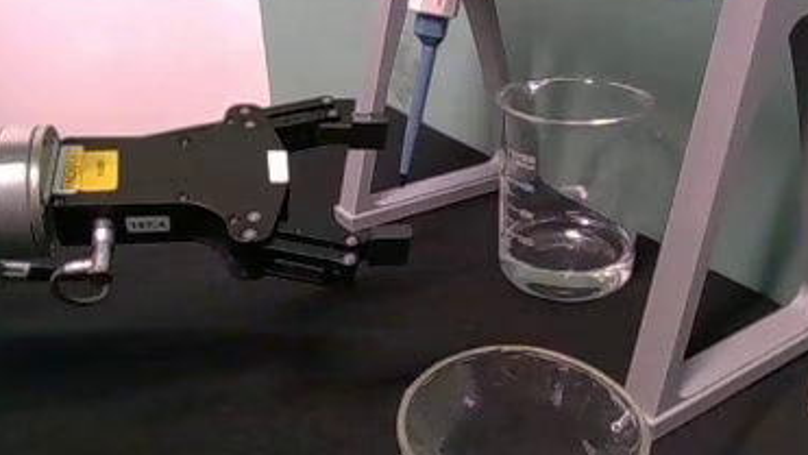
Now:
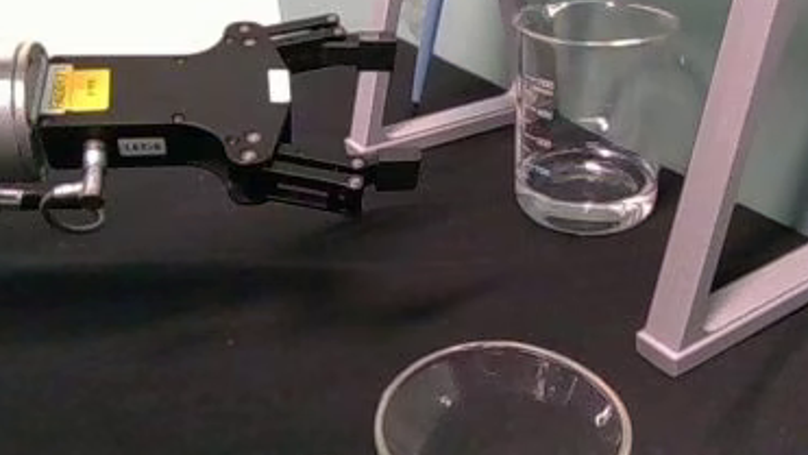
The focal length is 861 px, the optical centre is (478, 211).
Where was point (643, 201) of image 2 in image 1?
[621, 268]
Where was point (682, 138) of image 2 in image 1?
[658, 208]
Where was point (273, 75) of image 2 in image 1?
[272, 155]
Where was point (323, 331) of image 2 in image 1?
[315, 398]
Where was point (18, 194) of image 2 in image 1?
[25, 267]
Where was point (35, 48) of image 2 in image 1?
[49, 131]
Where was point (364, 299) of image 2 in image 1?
[354, 365]
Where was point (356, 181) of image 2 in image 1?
[350, 258]
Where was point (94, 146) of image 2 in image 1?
[103, 225]
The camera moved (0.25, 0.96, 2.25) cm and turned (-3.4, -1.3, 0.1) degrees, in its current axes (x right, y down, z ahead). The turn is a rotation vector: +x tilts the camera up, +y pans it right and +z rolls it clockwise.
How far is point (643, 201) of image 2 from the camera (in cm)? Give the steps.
Same point in image 1: (621, 268)
Lens distortion: small
With the camera's turn undone = (621, 268) rotated by (3.4, 1.3, -0.1) degrees = (641, 217)
Parallax in y = 217 - 201 = 16 px
Pixels from centre = 217 - 211 = 6 px
Depth = (focal length · move down - pixels from centre · move ahead) / parallax = (861 · 0.96 - 6 · 2.25) / 16 = (826.56 - 13.5) / 16 = 813.06 / 16 = 50.8 cm
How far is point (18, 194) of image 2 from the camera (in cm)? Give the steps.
Same point in image 1: (25, 267)
Lens distortion: small
With the camera's turn undone = (25, 267) rotated by (3.4, 1.3, -0.1) degrees = (51, 216)
Parallax in x = 51 - 18 = 33 px
Pixels from centre = 51 - 478 = -427 px
Depth = (focal length · move right - pixels from centre · move ahead) / parallax = (861 · 0.25 - (-427) · 2.25) / 33 = (215.25 - (-960.75)) / 33 = 1176 / 33 = 35.6 cm
